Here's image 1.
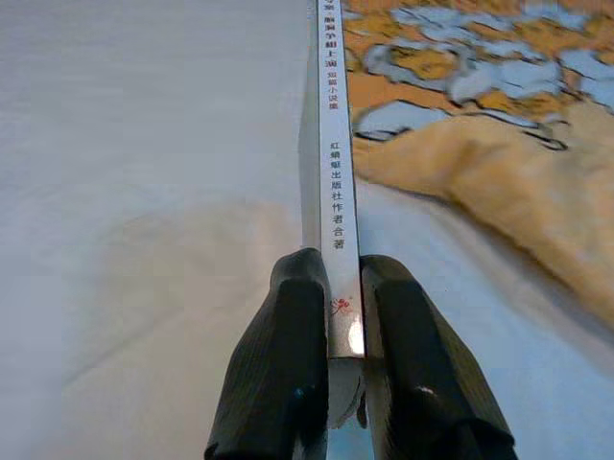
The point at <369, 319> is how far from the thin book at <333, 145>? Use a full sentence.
In the real scene, the thin book at <333, 145> and the point at <369, 319> are separated by 2 inches, point to point.
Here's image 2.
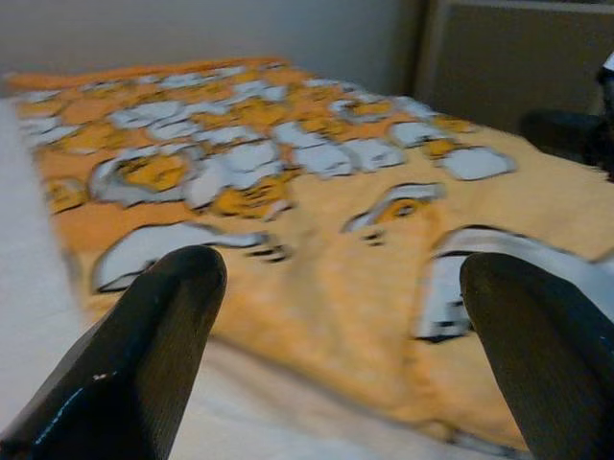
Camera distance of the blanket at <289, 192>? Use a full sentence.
In camera coordinates, the blanket at <289, 192> has a depth of 22 inches.
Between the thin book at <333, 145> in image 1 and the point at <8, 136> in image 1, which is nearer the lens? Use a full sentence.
Comparing the point at <8, 136> in image 1 with the thin book at <333, 145> in image 1, the nearer to the camera is the thin book at <333, 145> in image 1.
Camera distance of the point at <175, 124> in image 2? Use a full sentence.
The distance from the camera to the point at <175, 124> in image 2 is 31 inches.
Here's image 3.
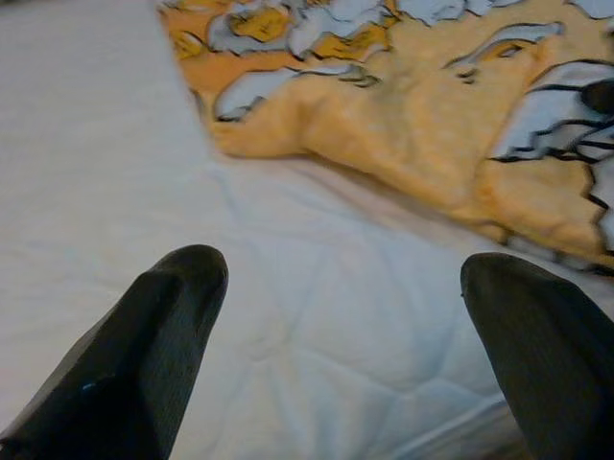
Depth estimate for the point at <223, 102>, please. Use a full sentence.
From where the picture was taken, the point at <223, 102> is about 19 inches away.
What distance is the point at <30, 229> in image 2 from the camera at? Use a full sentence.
The depth of the point at <30, 229> in image 2 is 19 inches.
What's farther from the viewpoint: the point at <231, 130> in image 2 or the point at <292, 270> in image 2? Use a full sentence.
Of the point at <231, 130> in image 2 and the point at <292, 270> in image 2, the one sitting further away is the point at <231, 130> in image 2.
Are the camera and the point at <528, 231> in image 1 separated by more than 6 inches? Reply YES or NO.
YES
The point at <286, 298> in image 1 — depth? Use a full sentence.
From the lens, the point at <286, 298> in image 1 is about 3 inches away.
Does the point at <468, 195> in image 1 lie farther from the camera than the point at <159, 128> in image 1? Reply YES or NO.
NO
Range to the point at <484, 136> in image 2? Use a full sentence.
The z-distance from the camera to the point at <484, 136> in image 2 is 30 inches.
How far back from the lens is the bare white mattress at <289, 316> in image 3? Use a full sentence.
In camera coordinates, the bare white mattress at <289, 316> in image 3 has a depth of 12 inches.
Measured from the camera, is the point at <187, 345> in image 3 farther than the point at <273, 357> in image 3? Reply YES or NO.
NO
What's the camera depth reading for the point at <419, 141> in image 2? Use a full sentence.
From the look of it, the point at <419, 141> in image 2 is 28 inches from the camera.
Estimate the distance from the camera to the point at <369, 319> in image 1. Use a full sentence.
The point at <369, 319> in image 1 has a depth from the camera of 3 inches.
